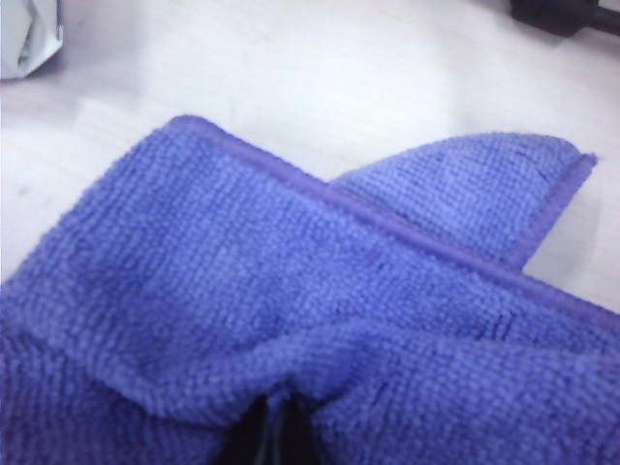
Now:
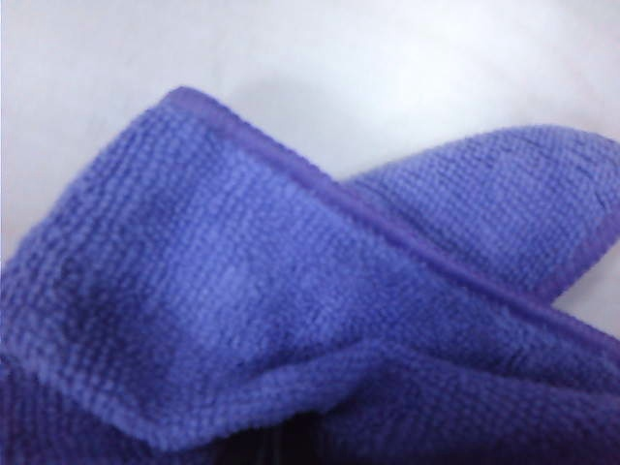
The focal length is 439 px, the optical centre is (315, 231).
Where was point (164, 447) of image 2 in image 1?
moved
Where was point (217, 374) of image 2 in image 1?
moved
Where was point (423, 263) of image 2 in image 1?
moved
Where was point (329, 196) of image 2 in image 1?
moved
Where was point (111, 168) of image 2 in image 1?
moved
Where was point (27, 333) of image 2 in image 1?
moved
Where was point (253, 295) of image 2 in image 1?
moved
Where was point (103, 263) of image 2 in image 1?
moved
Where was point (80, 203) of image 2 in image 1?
moved
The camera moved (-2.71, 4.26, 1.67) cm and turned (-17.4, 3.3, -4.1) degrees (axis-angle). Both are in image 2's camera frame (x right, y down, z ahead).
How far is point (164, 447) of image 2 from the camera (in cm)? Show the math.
Same point in image 1: it moved, so can't triangulate
Estimated depth ≈ 7.7 cm
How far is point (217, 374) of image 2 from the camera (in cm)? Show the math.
Same point in image 1: it moved, so can't triangulate
Estimated depth ≈ 8.9 cm
